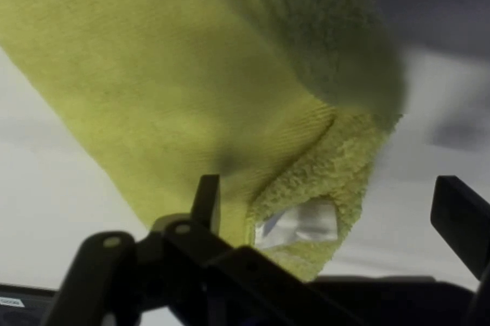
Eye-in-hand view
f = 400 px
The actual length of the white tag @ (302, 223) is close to 1.4 inches.
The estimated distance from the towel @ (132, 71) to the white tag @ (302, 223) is 3.7 inches.
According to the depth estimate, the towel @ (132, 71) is 6.1 inches from the camera.
